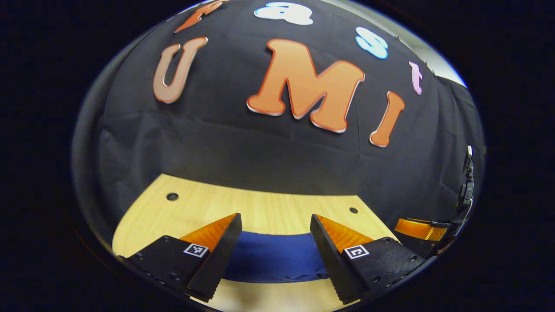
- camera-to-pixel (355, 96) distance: 16.0 inches.
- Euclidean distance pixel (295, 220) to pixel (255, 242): 8.5 inches.
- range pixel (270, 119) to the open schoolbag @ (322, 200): No open schoolbag visible.
